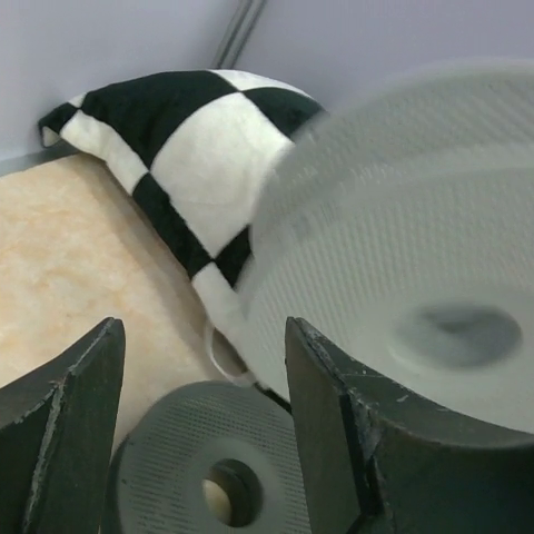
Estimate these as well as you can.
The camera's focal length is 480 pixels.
<question>What's the camera depth reading for the dark grey spool at (x=215, y=467), in centimeters?</question>
<answer>42.7</answer>
<question>sideways offset the dark grey spool at (x=215, y=467) vs gripper
[centimeters]</question>
<answer>0.9 to the right</answer>
